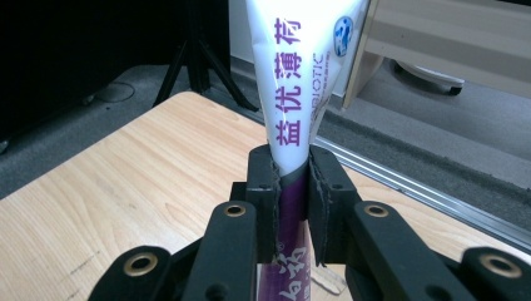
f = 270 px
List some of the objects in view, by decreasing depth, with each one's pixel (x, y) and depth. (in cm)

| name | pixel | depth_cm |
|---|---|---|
| black tripod stand | [195, 49] | 131.0 |
| beige desk | [480, 42] | 94.7 |
| beige desk | [159, 178] | 34.4 |

